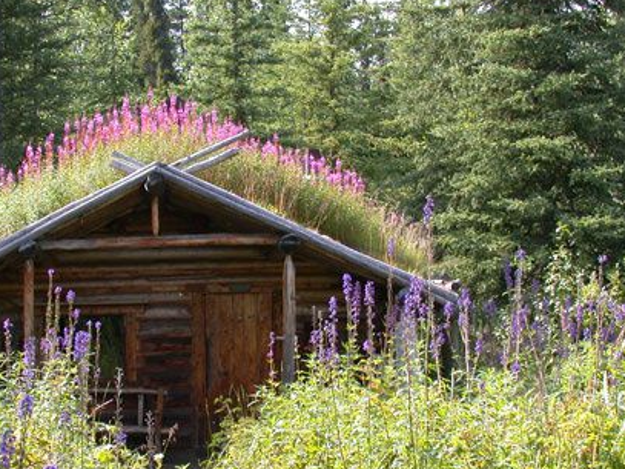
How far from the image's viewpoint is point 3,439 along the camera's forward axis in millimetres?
3401

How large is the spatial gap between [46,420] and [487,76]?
12.1 metres

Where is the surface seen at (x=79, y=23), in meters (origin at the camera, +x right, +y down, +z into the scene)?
(-8.71, -7.86, 32.71)

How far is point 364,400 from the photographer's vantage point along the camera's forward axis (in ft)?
21.2

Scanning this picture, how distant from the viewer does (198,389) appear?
11.9m

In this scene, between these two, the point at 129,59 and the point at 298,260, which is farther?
the point at 129,59

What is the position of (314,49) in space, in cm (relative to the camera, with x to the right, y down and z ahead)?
(3, -502, 2428)

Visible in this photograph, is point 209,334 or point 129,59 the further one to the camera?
point 129,59

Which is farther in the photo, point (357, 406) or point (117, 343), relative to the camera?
point (117, 343)

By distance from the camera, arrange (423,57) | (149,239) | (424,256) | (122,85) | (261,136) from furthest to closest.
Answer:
(122,85)
(261,136)
(423,57)
(424,256)
(149,239)

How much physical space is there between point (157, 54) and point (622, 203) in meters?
22.3

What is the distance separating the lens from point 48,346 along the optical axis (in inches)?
255

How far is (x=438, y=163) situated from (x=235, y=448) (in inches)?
550

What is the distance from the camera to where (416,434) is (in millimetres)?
5984

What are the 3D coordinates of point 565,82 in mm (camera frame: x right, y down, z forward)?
(4452, -2675, 15983)

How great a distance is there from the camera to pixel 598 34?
1742 centimetres

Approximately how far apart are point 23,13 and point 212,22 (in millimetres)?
5963

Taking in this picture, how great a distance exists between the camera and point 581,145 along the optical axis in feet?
55.5

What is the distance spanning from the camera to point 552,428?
5.62 metres

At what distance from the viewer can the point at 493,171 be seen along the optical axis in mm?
16838

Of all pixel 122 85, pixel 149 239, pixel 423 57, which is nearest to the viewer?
pixel 149 239

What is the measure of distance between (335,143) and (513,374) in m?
18.2

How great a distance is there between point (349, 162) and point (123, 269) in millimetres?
13343
